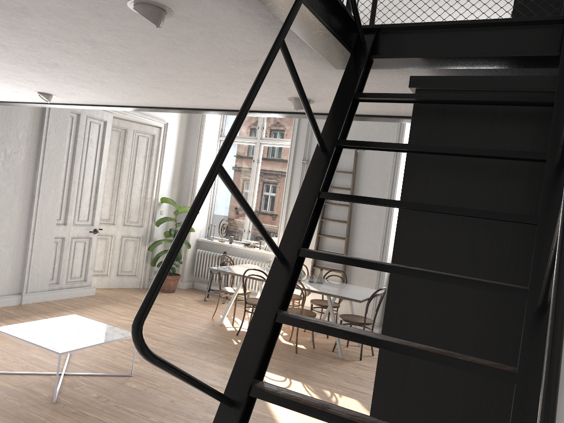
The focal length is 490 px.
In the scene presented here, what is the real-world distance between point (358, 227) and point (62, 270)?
4409mm

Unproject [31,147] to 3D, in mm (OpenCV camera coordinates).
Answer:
(-3246, -885, 6320)

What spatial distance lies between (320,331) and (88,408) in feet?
9.79

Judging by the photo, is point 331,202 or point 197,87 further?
point 331,202

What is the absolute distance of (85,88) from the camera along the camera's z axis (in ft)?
12.6

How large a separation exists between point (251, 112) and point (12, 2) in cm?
196

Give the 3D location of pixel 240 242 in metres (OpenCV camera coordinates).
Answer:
(-0.76, 0.50, 9.02)

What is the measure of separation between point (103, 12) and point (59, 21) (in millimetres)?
341

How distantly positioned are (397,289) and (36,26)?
6.92ft

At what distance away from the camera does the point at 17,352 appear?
187 inches

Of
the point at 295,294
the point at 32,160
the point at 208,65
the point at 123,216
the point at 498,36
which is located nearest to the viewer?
the point at 498,36

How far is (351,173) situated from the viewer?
751 centimetres

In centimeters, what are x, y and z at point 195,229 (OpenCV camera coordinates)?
(-161, 26, 906)

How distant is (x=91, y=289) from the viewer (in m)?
7.47

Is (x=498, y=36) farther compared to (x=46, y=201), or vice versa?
(x=46, y=201)

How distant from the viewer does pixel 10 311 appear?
6.08 metres

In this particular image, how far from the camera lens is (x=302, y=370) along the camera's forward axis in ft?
17.6

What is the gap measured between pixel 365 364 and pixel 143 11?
16.3ft

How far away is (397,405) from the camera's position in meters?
2.03

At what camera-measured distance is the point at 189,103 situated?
386 centimetres

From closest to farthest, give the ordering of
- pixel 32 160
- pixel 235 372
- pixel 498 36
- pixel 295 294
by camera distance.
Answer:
pixel 235 372 < pixel 498 36 < pixel 32 160 < pixel 295 294

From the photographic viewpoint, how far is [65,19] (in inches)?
86.6

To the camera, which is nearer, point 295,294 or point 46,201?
point 46,201
